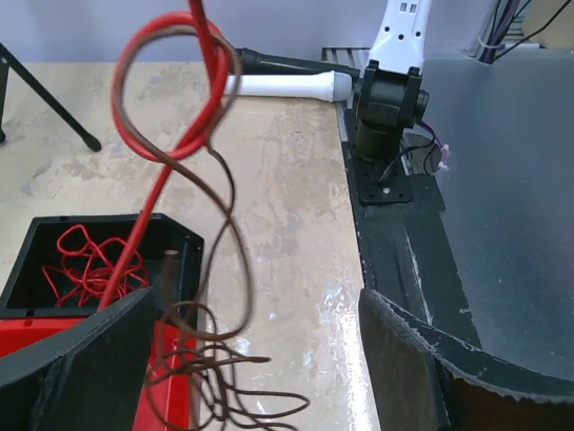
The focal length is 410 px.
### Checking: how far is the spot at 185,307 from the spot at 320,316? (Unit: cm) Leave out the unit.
14.8

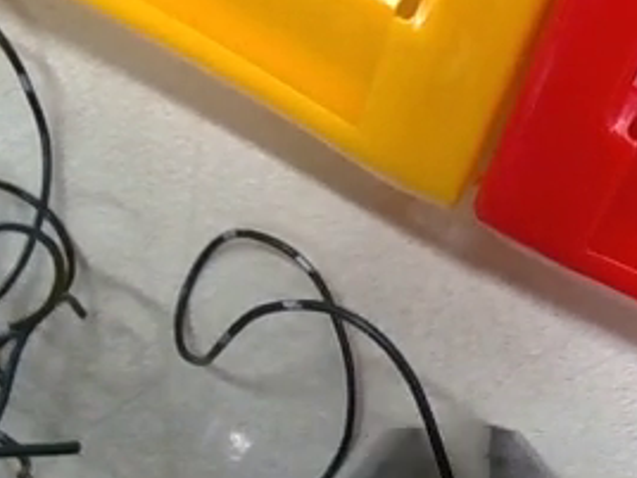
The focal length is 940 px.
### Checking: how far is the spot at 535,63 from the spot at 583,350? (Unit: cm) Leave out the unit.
6.1

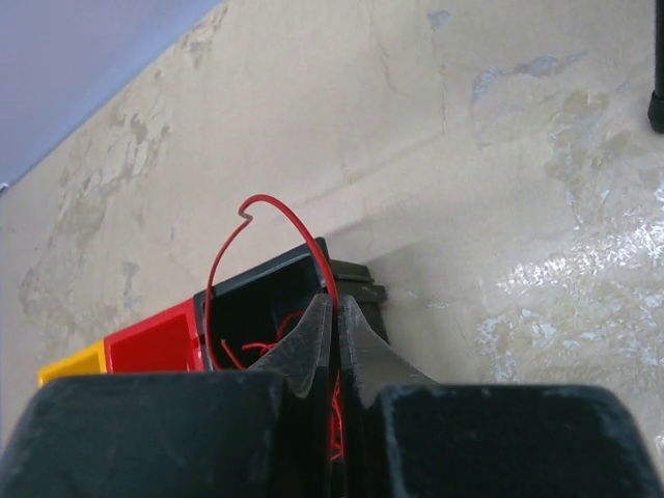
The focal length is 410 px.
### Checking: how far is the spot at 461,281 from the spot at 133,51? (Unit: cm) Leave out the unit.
50.3

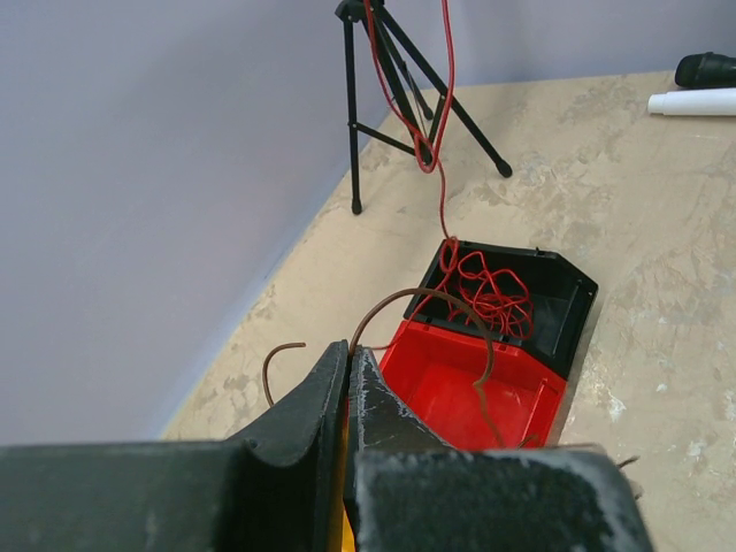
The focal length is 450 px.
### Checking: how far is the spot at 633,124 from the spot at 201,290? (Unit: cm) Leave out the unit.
70.7

